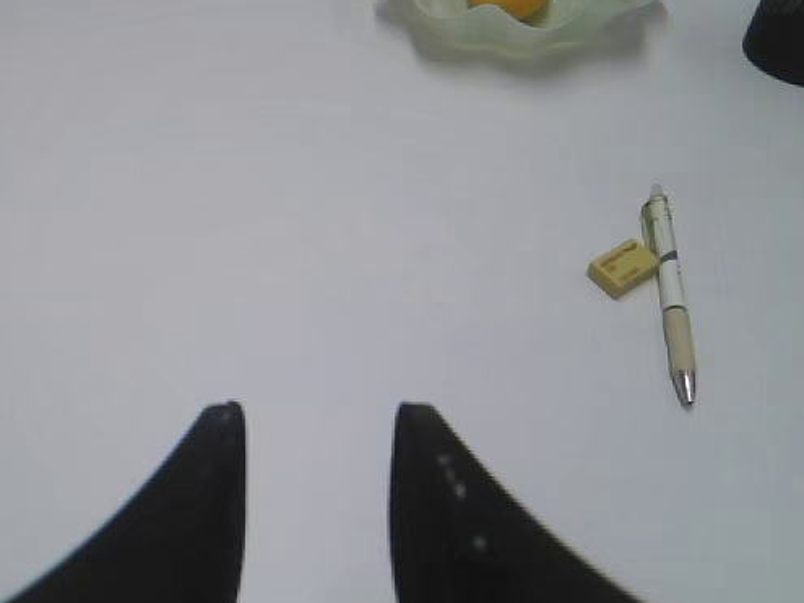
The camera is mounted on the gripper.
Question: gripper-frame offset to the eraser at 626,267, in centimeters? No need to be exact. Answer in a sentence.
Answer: The TCP reaches the eraser at 626,267 after a tool-frame translation of 17cm to the right, 9cm down and 30cm forward.

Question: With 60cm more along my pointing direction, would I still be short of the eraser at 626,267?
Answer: No.

